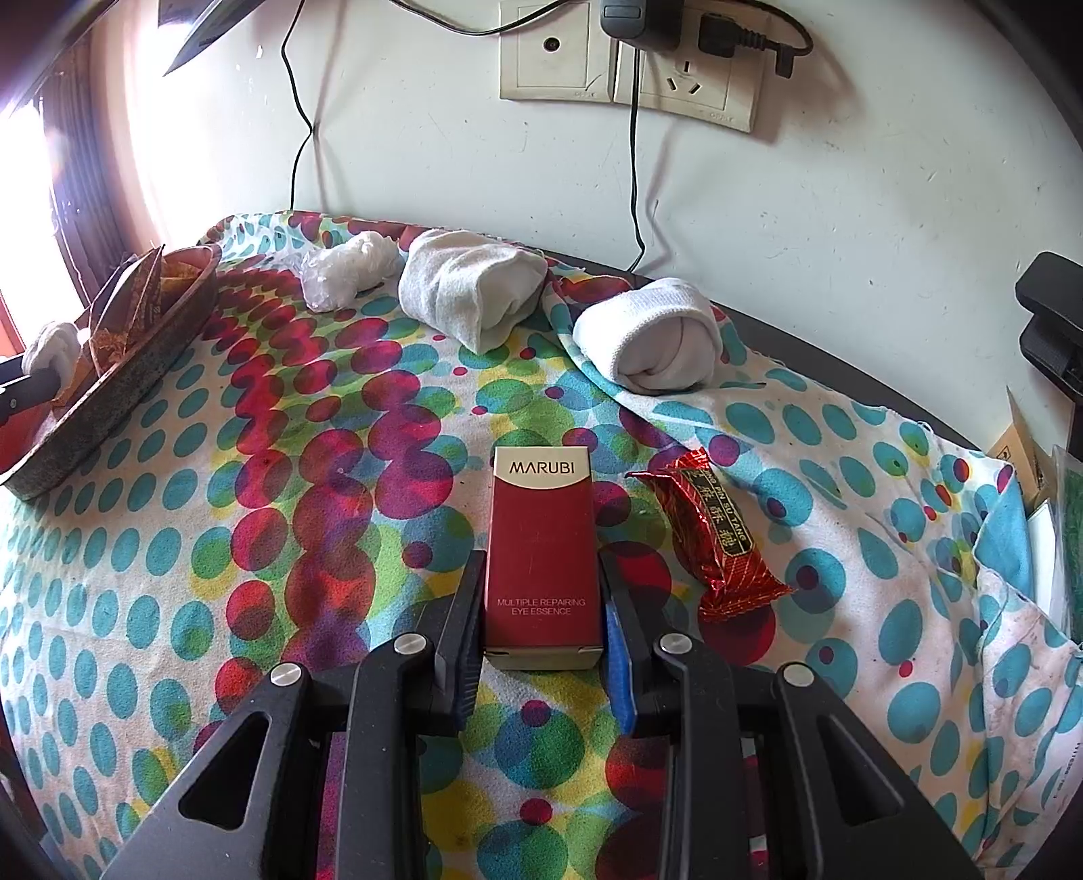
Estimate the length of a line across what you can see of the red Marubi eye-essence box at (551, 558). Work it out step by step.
True size ~ 2.7 cm
Edges: (487, 558), (597, 558)
Size in the image = 597 - 487 = 110 px
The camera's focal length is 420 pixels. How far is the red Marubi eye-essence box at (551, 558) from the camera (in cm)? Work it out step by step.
Distance from the camera = focal length * true size / size in the image = 420 * 2.7 / 110 = 10.3 cm
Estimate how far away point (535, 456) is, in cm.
12.1
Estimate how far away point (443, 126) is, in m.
0.24
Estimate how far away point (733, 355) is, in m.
0.20
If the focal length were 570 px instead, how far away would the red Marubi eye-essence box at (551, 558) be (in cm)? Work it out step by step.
Distance from the camera = focal length * true size / size in the image = 570 * 2.7 / 110 = 14.0 cm
